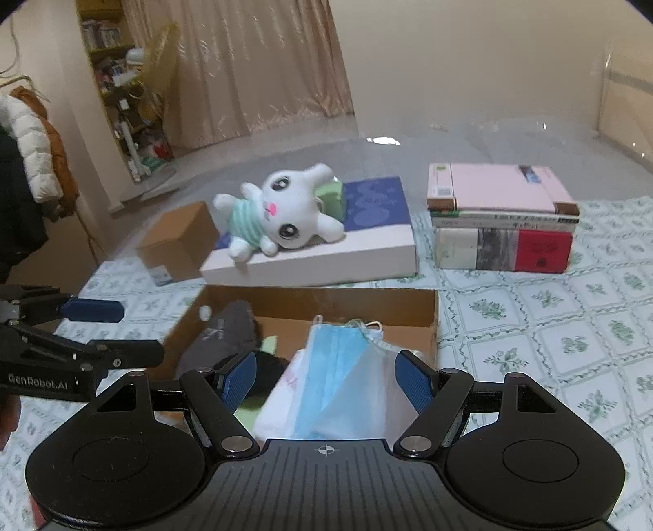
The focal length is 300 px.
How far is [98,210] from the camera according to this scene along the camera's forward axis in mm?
1407

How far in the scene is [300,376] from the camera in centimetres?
32.1

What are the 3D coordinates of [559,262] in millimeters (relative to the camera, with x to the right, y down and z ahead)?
(357, -31, 365)

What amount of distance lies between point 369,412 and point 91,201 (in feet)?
6.184

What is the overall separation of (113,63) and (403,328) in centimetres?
245.9

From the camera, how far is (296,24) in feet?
4.463

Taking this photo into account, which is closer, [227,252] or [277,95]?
[227,252]

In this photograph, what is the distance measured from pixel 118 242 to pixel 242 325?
167.1cm

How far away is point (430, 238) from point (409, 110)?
832 mm

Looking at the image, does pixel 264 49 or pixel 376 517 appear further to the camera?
pixel 264 49

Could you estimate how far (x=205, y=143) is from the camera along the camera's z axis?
1.939 m

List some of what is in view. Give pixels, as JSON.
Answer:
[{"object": "clear sleeve", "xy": [367, 398]}]

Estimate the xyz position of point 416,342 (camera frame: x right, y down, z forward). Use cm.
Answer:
(11.2, 7.4, 35.9)

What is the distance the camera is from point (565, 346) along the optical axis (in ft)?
0.934

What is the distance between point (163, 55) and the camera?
3.573 feet

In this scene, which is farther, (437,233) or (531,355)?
(437,233)

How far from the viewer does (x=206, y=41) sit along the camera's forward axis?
4.754 feet

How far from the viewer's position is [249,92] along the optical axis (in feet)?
5.492
